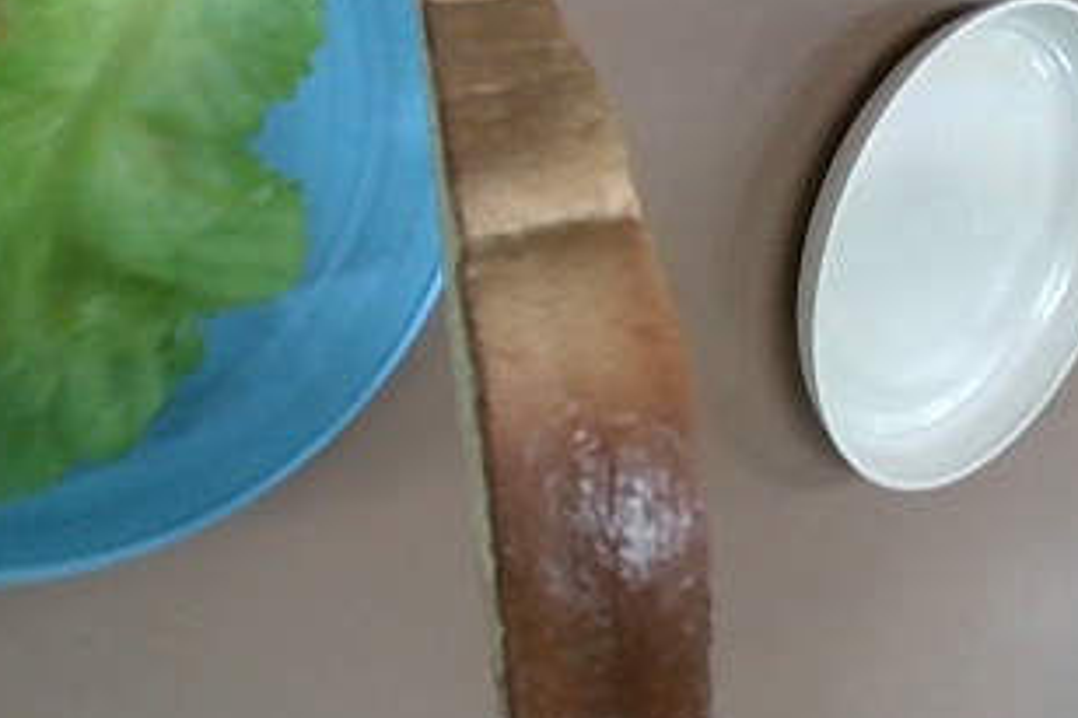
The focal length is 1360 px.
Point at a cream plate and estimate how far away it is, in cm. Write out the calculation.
Position in the image: (971, 222)
Edge pixels: (864, 472), (1070, 0)
Span in the image = √((1070 − 864)² + (472 − 0)²) = 515 px
True span ≈ 20.1 cm
Distance = focal length × true span ÷ span in the image = 1360 × 20.1 ÷ 515 = 53.1 cm
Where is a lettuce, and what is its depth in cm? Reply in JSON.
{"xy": [5, 236], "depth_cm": 25.8}
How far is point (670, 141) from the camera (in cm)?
43.7
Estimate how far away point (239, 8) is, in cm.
27.3
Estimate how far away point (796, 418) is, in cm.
53.0
